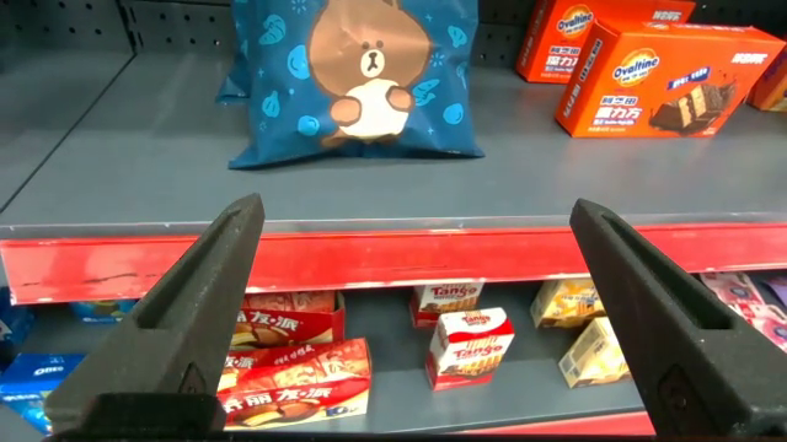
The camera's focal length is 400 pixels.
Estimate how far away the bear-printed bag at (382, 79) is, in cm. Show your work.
Physical size ≈ 16.5 cm
Endpoints: (251, 84), (467, 76)
Apparent size = sqrt((467 - 251)^2 + (84 - 76)^2) = 216 px
Distance = focal length * physical size / apparent size = 400 * 16.5 / 216 = 30.6 cm
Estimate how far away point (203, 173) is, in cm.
30.0
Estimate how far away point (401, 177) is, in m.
0.319
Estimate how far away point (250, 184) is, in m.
0.295
